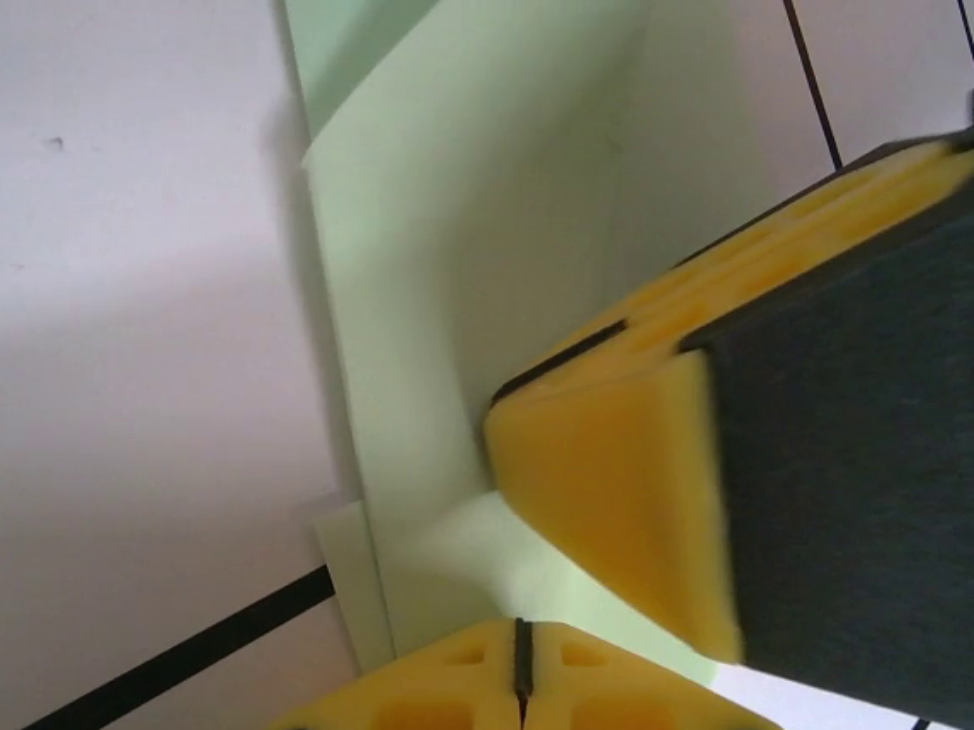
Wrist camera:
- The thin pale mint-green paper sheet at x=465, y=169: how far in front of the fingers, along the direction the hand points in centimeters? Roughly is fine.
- Counting only the direction the gripper points, the thin pale mint-green paper sheet at x=465, y=169 is ahead of the jaw tips by 4 centimeters.
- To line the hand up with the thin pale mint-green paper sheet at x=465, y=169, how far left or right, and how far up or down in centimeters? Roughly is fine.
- Relative to where the gripper currently aims, the thin pale mint-green paper sheet at x=465, y=169 lies 1 centimeter to the left and 6 centimeters up.
